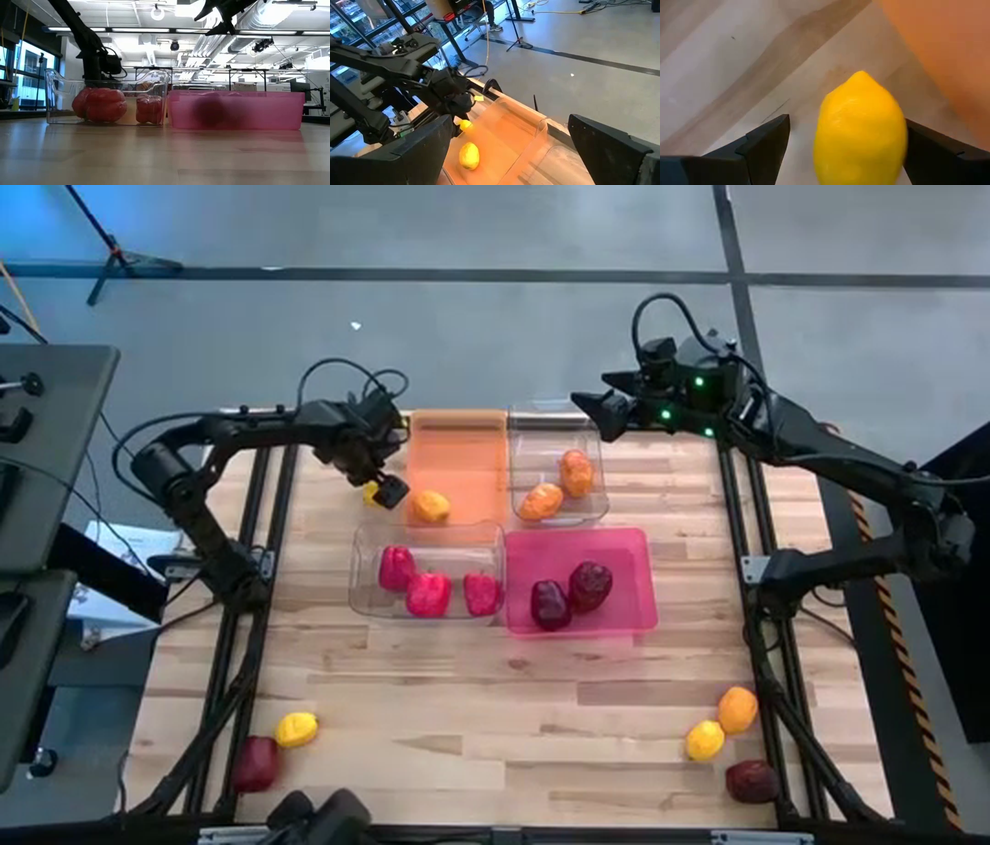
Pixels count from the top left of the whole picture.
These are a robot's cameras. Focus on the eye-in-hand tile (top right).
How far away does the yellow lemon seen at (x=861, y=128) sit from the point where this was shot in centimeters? 7.1 cm
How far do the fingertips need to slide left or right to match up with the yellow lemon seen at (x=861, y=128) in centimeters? 0.5 cm right
